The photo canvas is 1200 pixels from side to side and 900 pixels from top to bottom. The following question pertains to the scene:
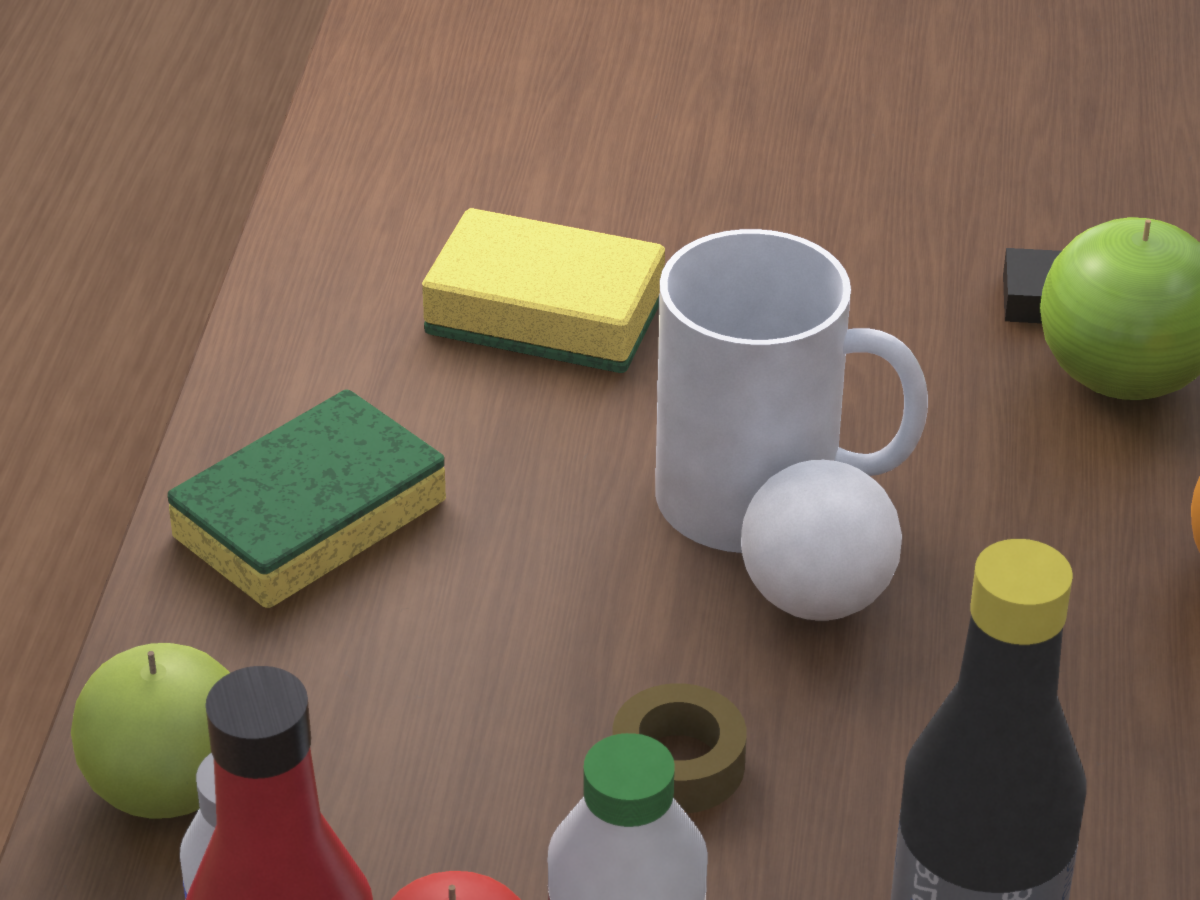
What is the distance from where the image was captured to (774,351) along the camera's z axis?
3.822 feet

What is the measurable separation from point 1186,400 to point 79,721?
53.4cm

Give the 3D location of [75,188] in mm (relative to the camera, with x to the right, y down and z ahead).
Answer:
(-473, -236, 2585)

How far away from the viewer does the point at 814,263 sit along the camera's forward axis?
3.990 ft

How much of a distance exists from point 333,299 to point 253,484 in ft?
0.551

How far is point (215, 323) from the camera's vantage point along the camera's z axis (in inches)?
53.41

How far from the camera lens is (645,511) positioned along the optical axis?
49.46 inches

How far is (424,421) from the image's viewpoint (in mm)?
1302

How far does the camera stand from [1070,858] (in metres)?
0.950

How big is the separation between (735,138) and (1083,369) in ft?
0.886

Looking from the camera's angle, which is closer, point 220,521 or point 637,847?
point 637,847

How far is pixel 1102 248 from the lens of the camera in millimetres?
1280

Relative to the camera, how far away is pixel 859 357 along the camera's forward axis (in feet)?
4.394

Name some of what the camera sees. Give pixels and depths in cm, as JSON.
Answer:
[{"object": "mug", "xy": [758, 386], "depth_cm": 117.6}, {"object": "ball", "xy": [821, 540], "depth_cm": 116.0}]

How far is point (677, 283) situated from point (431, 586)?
166mm

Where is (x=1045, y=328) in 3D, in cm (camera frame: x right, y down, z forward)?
(20.2, -5.5, 130.2)

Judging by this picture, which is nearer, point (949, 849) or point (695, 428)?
point (949, 849)
